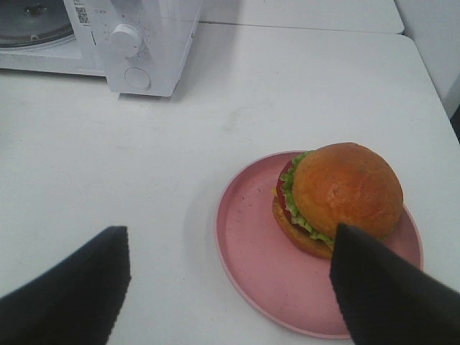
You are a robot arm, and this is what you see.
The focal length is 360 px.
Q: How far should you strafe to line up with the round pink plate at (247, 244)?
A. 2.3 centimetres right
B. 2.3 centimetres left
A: A
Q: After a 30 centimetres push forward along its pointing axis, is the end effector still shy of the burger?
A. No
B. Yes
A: A
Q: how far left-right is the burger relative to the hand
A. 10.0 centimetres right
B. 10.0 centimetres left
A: A
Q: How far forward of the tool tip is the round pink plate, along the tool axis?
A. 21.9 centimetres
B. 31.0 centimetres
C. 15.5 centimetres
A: A
